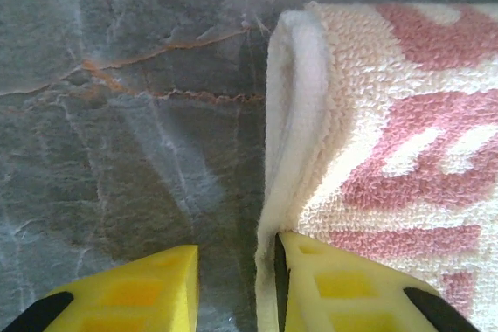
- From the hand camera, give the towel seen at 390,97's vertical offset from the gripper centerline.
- Jog 4.4 cm up.
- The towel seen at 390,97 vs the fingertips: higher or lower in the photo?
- The towel seen at 390,97 is higher in the photo.
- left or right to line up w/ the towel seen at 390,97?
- I'd say right.
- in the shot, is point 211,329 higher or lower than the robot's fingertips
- In the shot, point 211,329 appears lower than the robot's fingertips.
